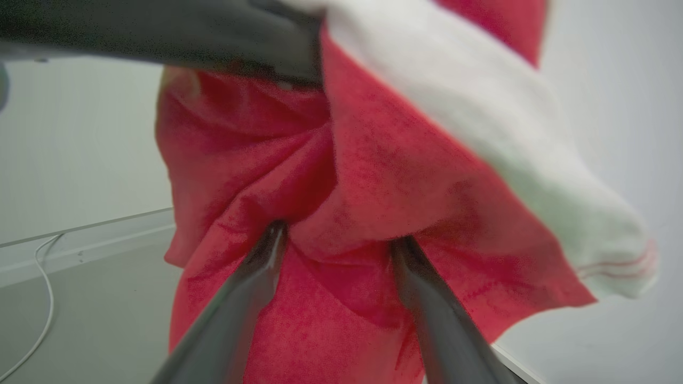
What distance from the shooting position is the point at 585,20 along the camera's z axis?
1.331ft

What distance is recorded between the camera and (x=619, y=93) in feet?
1.31

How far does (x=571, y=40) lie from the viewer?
1.399 ft

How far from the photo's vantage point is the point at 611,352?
480mm

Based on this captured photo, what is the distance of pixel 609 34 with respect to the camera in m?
0.39

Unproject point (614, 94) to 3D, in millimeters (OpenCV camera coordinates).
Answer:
(451, -195, 403)

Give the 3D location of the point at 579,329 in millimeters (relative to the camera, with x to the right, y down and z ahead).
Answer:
(493, 243, 516)

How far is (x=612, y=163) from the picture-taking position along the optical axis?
426 millimetres

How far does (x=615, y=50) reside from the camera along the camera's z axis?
0.39 metres

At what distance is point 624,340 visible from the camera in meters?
0.46

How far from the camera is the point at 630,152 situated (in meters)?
0.41
